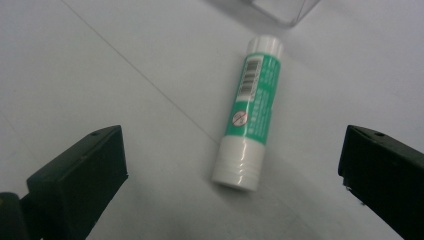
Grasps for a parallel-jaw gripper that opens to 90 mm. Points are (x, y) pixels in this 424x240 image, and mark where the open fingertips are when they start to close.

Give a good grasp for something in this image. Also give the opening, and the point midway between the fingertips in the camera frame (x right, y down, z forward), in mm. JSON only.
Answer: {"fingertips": [[216, 104], [286, 121]], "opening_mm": 47, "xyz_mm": [26, -4, 142]}

